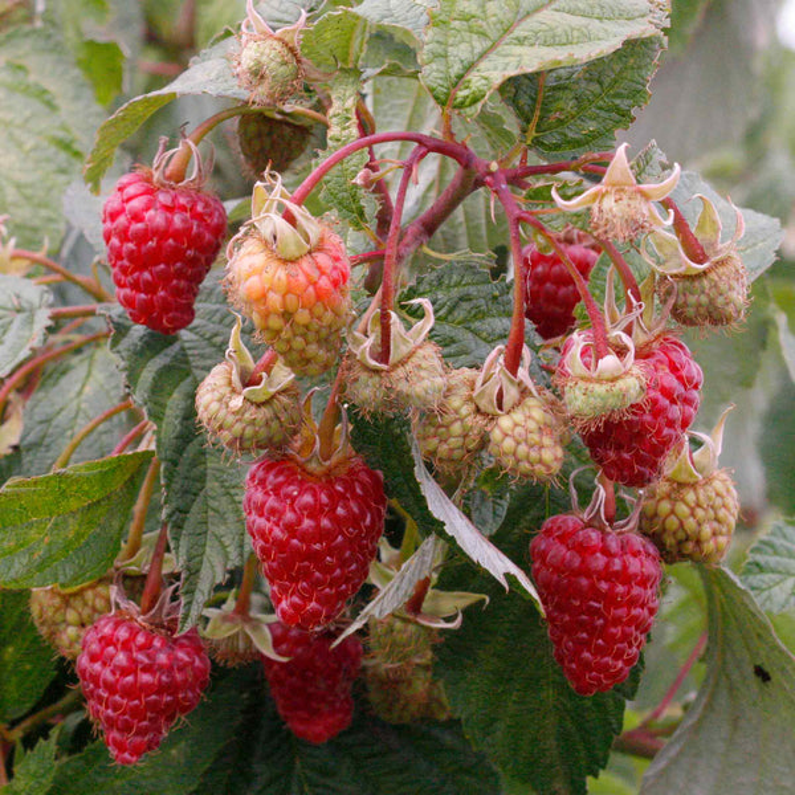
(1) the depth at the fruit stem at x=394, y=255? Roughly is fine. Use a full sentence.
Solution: By my estimate, the fruit stem at x=394, y=255 is 21 centimeters from the camera.
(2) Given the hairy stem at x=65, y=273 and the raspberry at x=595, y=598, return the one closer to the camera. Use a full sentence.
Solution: Of the hairy stem at x=65, y=273 and the raspberry at x=595, y=598, the lower depth value goes to the raspberry.
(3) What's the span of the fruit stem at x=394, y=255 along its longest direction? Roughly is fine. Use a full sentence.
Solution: At full length, the fruit stem at x=394, y=255 measures close to 3 centimeters.
